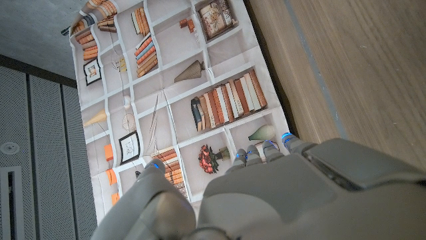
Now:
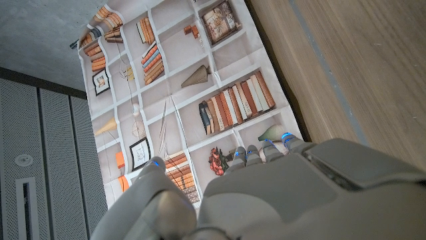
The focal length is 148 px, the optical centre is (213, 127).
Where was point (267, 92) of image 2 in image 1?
[260, 91]
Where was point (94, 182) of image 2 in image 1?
[84, 174]
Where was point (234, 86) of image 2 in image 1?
[227, 83]
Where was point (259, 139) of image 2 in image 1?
[250, 138]
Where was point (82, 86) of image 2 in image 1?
[73, 75]
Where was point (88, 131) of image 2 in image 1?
[78, 122]
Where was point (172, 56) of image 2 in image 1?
[166, 49]
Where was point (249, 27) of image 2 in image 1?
[245, 25]
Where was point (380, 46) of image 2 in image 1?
[365, 48]
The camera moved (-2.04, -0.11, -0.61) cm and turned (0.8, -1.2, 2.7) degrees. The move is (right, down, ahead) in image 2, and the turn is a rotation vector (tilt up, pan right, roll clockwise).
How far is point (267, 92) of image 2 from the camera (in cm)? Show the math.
Match in image 1: (260, 91)
Lens distortion: small
Without the rotation = (260, 91) rotated by (-0.8, 1.2, -2.7) degrees = (262, 91)
Shift in x = 262 − 267 = -5 px, too small to triangulate
Depth ≈ 48.8 cm
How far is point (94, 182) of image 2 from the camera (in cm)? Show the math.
Match in image 1: (84, 174)
Lens distortion: small, but non-square pixels can throw off triangulation
Depth ≈ 124.4 cm
